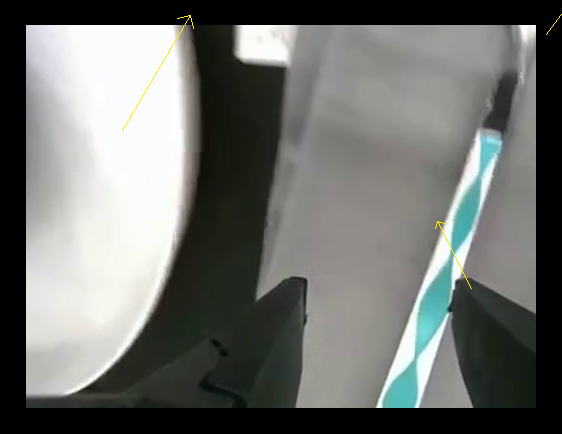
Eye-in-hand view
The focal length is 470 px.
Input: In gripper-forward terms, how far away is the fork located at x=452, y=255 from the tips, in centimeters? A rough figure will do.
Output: ~4 cm
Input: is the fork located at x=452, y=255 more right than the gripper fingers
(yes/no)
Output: Yes
